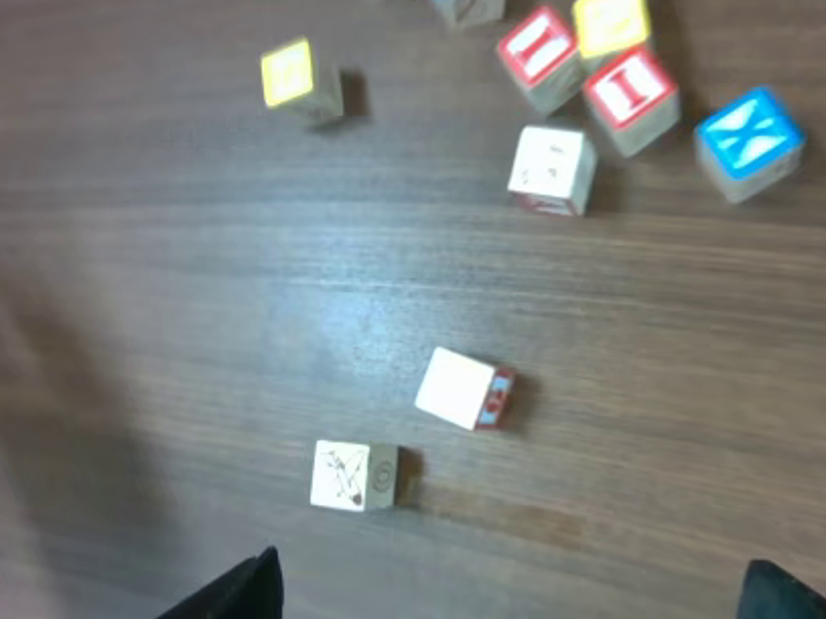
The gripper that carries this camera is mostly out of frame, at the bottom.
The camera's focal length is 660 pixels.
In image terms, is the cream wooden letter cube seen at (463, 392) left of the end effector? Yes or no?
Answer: Yes
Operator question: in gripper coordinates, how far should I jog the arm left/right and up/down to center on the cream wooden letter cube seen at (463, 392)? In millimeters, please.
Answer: To center the cream wooden letter cube seen at (463, 392) on the tool axis, the gripper moves 21 millimeters to the left and 67 millimeters down.
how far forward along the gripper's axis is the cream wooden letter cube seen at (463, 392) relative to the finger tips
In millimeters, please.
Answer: That'd be 185 millimeters.
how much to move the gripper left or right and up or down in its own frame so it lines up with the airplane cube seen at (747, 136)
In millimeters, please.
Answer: To line the gripper up with the airplane cube seen at (747, 136) in its own frame, it should move 96 millimeters to the right and 39 millimeters up.
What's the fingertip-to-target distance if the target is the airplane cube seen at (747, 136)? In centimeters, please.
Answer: The airplane cube seen at (747, 136) is 23.2 centimeters away.
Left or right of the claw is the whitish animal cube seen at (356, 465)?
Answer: Left, no doubt.
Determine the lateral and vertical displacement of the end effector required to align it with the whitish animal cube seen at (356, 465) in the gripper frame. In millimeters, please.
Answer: The in-plane displacement from the gripper axis to the whitish animal cube seen at (356, 465) amounts to 71 millimeters to the left and 102 millimeters down.
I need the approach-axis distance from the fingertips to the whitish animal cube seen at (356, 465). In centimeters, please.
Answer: The whitish animal cube seen at (356, 465) is 18.0 centimeters ahead.
